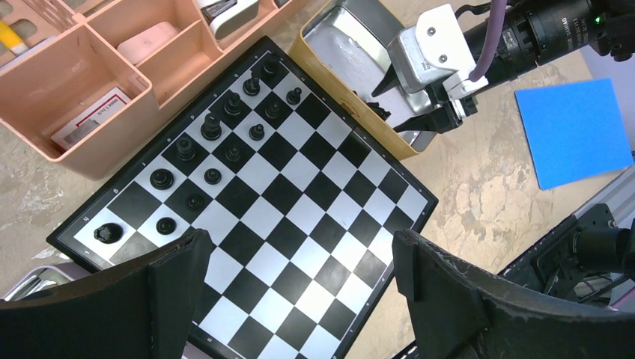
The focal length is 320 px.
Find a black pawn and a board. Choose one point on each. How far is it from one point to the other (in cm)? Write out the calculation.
Black pawn: at (108, 233), depth ~ 25.4 cm
Board: at (309, 202), depth ~ 34.0 cm
Difference across the image ~ 15.8 cm
Depth difference = 34.0 - 25.4 = 8.6 cm
Straight-line distance = sqrt(difference across the image**2 + depth difference**2) = sqrt(15.8**2 + 8.6**2) = 18.0 cm
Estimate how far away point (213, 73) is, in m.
0.315
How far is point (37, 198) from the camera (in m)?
0.270
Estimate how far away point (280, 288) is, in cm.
31.6
